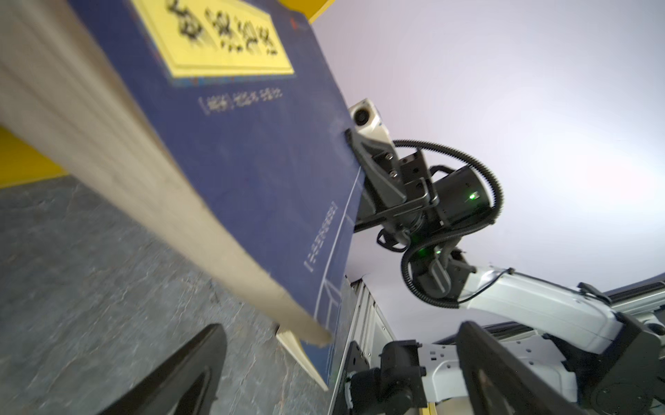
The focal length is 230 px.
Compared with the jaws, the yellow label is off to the left.
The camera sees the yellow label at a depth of 82 millimeters.
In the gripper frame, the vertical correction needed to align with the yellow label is 100 millimeters up.
